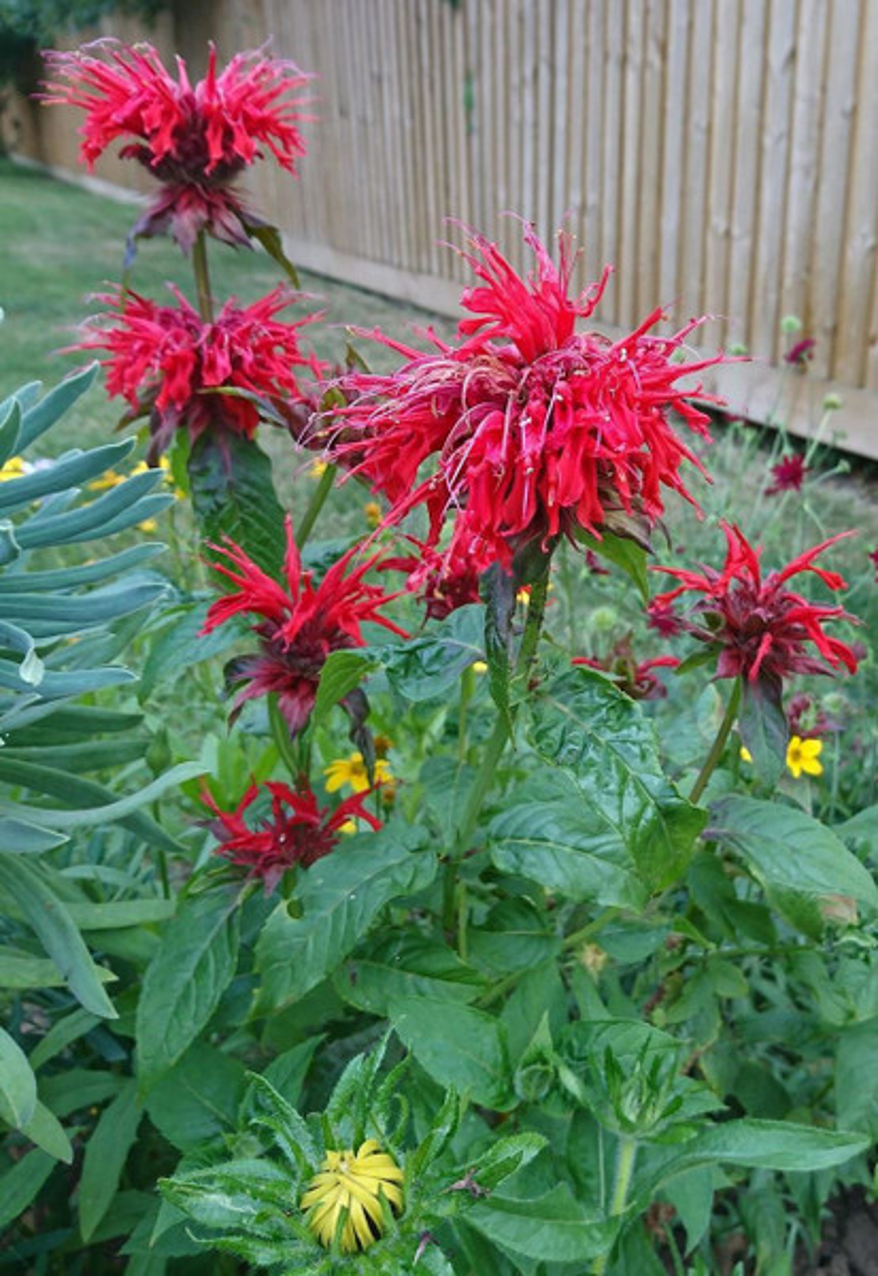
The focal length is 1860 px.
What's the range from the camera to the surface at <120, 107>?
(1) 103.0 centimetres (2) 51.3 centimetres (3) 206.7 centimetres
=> 2
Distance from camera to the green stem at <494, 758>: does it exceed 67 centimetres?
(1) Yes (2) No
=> 2
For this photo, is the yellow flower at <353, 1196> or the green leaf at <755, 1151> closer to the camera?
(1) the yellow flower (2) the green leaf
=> 1
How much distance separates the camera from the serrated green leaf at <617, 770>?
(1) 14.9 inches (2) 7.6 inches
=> 1
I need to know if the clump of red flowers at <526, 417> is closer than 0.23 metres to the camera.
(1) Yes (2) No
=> 2
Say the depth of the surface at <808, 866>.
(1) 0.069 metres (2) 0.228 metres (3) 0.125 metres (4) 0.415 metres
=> 4
